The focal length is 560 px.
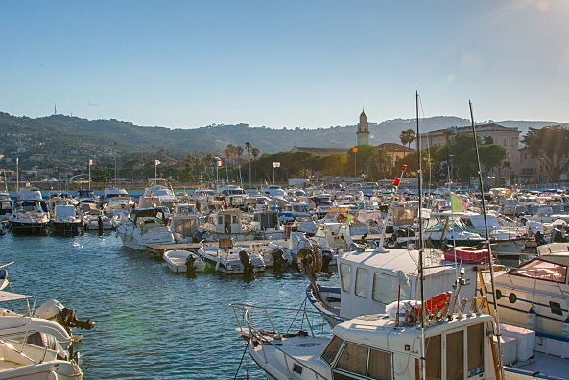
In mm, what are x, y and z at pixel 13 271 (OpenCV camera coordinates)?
(-16408, 4949, 34112)

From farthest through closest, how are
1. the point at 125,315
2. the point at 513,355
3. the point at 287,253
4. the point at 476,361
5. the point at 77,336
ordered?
the point at 287,253
the point at 125,315
the point at 77,336
the point at 513,355
the point at 476,361

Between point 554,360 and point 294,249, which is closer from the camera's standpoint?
point 554,360

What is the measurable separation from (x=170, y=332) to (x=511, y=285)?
11.7m

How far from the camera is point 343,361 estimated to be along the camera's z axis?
33.8 ft

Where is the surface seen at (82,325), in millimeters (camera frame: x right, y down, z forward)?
(-7011, 4722, 19404)

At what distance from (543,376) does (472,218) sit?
93.5 feet

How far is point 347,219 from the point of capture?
42500mm

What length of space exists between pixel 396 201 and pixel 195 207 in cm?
1856

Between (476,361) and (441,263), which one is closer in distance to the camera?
(476,361)

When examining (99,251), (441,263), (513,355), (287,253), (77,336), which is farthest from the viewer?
(99,251)

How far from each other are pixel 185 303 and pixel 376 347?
16702mm

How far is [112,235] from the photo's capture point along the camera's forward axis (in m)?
53.9

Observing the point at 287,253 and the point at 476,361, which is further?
the point at 287,253

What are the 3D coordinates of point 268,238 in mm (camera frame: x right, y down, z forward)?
(-1293, 3923, 44706)

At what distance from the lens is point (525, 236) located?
129 ft

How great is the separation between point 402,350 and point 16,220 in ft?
177

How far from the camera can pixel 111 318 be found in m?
22.3

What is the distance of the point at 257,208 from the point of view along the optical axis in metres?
56.7

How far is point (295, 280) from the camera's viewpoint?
99.9 ft

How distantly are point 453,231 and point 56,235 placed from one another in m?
37.2

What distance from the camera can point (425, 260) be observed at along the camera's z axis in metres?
15.2

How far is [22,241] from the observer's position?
163ft
